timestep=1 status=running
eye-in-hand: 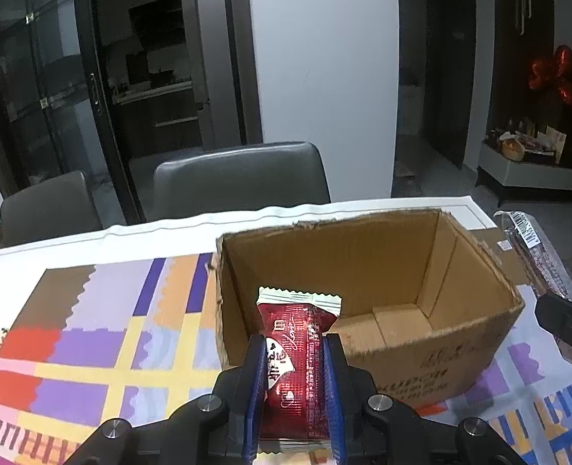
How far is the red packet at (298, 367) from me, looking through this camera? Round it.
around 10 cm

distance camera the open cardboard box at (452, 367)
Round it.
around 22 cm

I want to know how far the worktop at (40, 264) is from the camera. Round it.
around 56 cm

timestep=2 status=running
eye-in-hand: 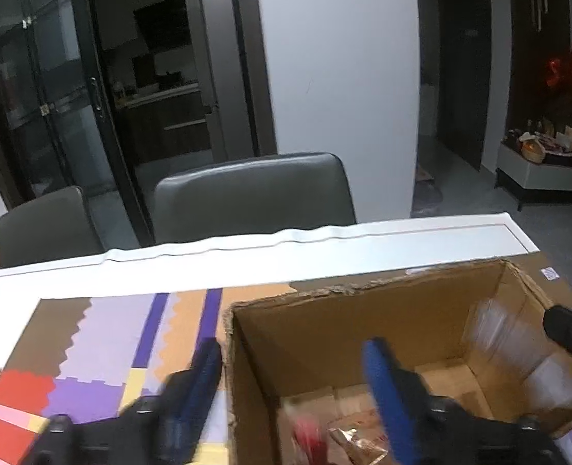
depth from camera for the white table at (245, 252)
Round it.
around 52 cm

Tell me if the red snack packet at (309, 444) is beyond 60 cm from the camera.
no

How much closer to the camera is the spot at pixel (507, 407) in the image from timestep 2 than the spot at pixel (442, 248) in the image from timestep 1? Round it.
10 cm

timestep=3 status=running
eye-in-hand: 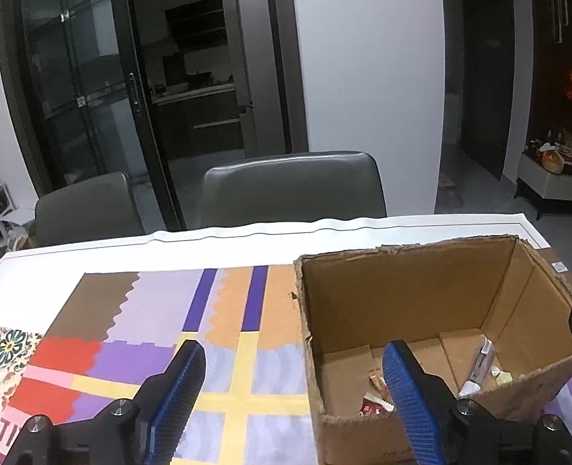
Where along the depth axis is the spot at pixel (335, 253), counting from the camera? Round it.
around 27 cm

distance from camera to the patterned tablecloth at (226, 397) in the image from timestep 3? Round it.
around 32 cm

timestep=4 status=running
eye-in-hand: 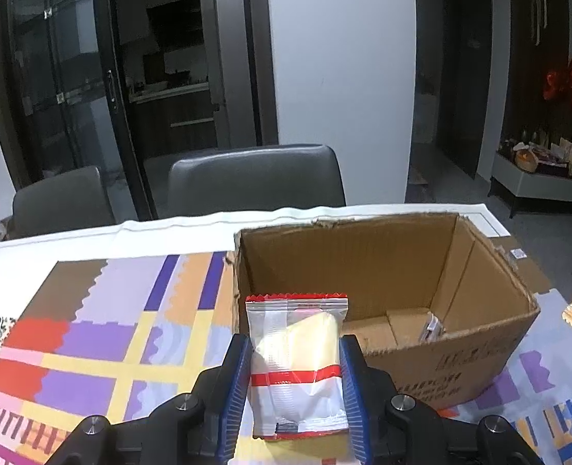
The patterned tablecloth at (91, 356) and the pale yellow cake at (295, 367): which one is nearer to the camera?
the pale yellow cake

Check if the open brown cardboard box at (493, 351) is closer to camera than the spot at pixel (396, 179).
yes

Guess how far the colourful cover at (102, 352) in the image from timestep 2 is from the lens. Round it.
around 37 cm

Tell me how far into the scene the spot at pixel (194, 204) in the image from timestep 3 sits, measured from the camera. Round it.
around 229 cm

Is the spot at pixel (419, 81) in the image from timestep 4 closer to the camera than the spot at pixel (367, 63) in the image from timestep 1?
no

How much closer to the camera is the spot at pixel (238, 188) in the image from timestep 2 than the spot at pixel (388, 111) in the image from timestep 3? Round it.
63 cm

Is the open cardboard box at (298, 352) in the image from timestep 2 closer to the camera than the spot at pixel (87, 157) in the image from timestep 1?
yes

